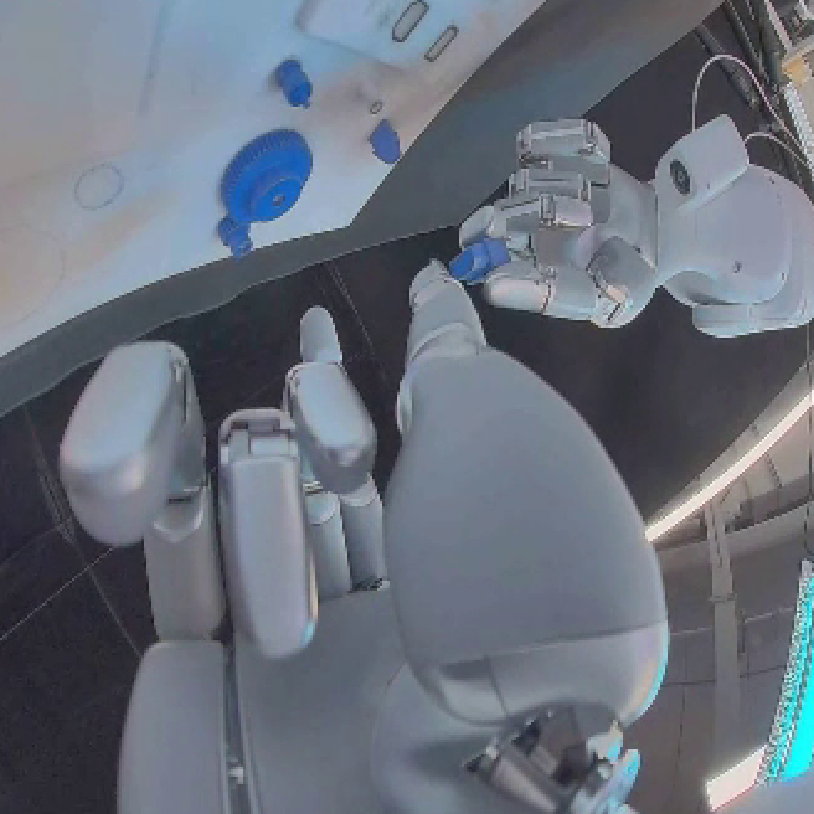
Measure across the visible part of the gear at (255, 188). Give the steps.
True size ≈ 5.8 cm
Edge pixels: (228, 216), (304, 141)
Apparent size = sqrt((304 - 228)^2 + (216 - 141)^2) = 107 px
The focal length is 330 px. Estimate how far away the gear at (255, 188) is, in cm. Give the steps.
Distance = focal length * true size / apparent size = 330 * 5.8 / 107 = 17.9 cm
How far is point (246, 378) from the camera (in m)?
0.751
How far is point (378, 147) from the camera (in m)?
0.224
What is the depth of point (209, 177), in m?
0.156
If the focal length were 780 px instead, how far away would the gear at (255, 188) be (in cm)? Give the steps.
Distance = focal length * true size / apparent size = 780 * 5.8 / 107 = 42.3 cm
